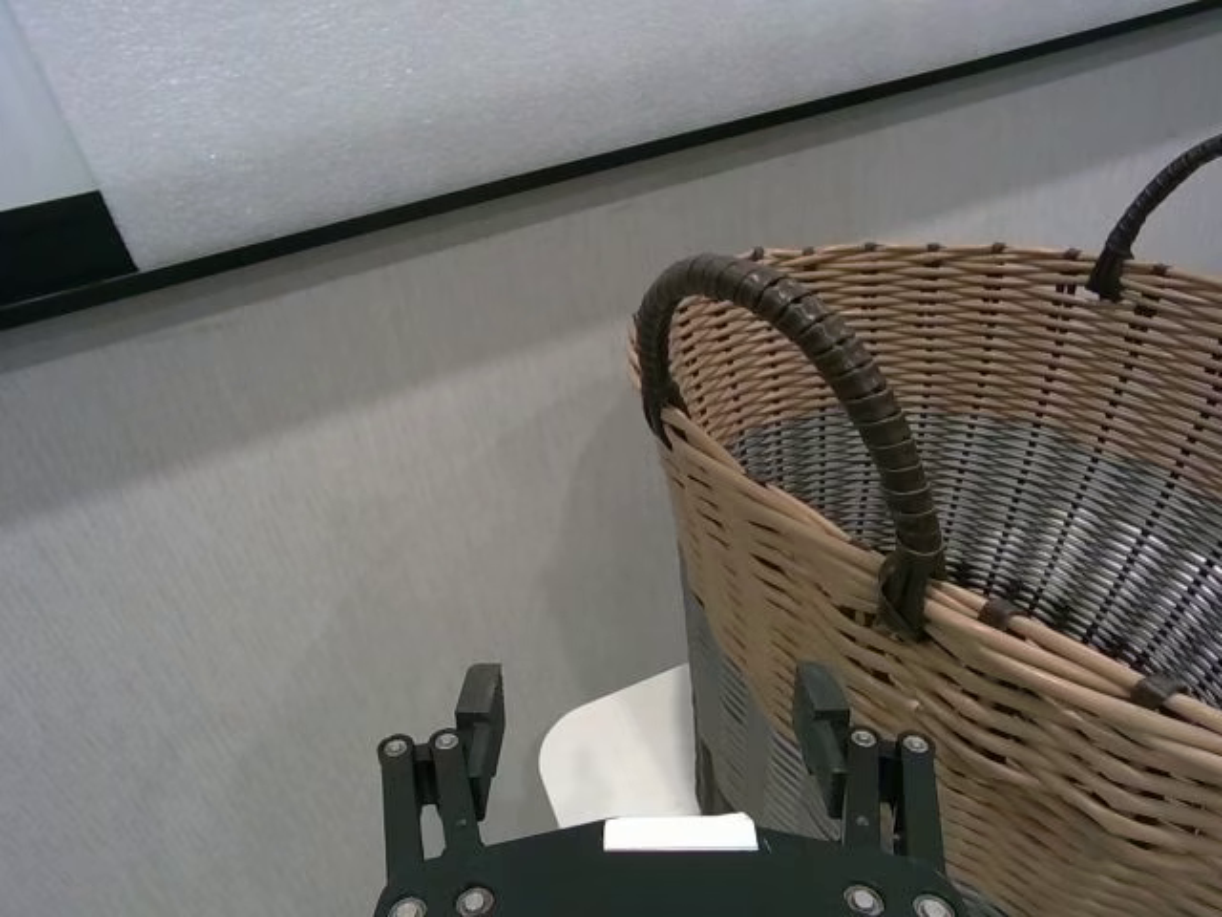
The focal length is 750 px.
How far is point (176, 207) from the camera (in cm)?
42.4
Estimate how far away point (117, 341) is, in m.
0.452
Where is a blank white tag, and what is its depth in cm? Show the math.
Location: (673, 831)
Edges: (604, 832), (755, 832)
Size in pixels = 755 - 604 = 151 px
Physical size ≈ 2.2 cm
Depth = focal length * physical size / size in pixels = 750 * 2.2 / 151 = 10.9 cm
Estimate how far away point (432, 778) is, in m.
0.139
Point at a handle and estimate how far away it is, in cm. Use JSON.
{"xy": [774, 297], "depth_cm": 19.6}
